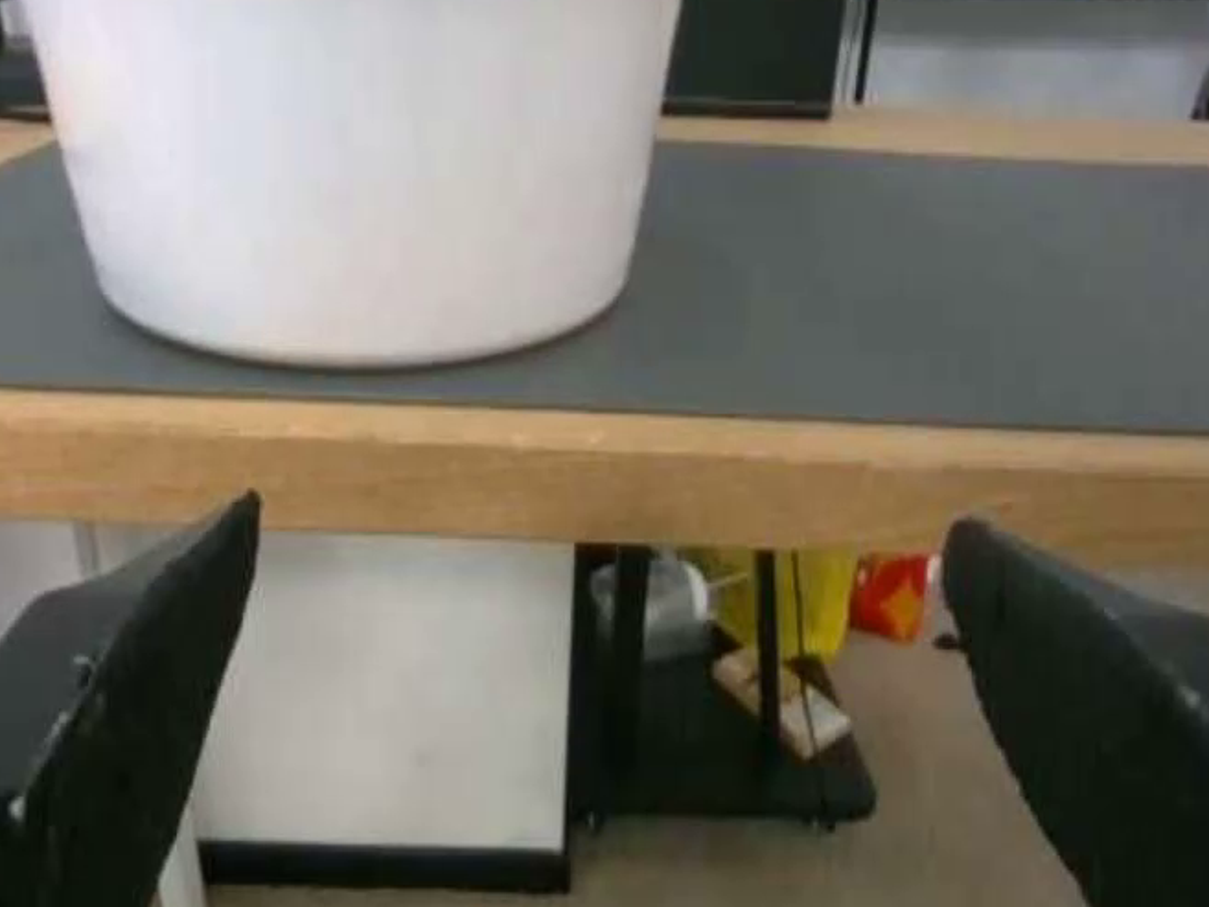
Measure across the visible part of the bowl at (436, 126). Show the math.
Actual size ≈ 19.0 cm
Edge pixels: (54, 126), (656, 126)
Size in pixels = 656 − 54 = 602 px
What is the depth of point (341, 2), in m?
0.221
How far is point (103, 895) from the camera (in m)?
0.092
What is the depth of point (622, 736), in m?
1.314
